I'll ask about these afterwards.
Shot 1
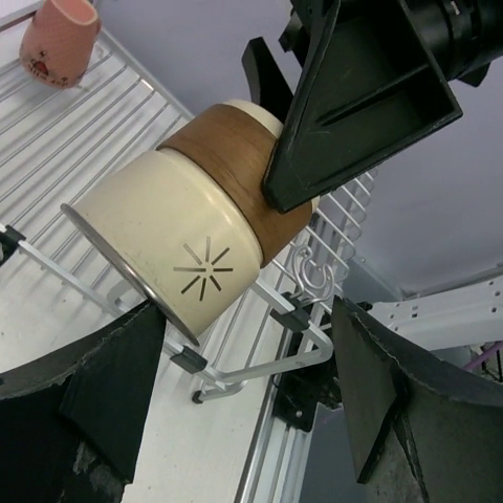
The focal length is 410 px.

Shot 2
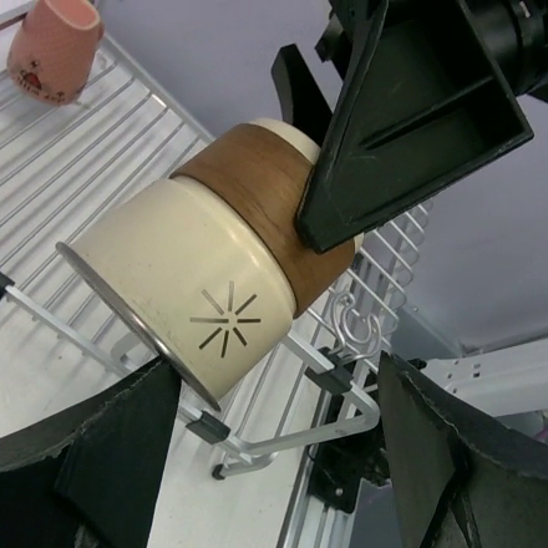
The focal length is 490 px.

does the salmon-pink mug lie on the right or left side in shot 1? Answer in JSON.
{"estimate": "left"}

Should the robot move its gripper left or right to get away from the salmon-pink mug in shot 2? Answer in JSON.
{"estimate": "right"}

